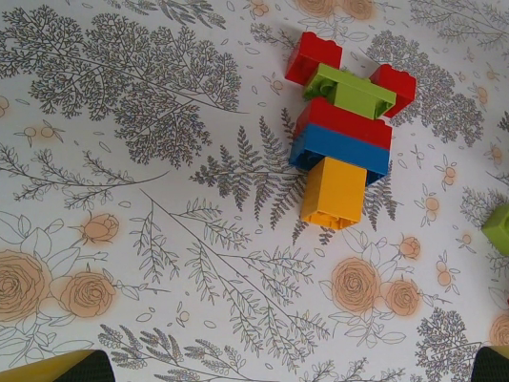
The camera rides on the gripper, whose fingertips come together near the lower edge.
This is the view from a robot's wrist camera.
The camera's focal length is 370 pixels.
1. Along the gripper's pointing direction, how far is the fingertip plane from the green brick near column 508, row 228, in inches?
roughly 7.9 inches
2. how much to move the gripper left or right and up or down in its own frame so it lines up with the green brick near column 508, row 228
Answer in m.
0.179 metres right and 0.058 metres down
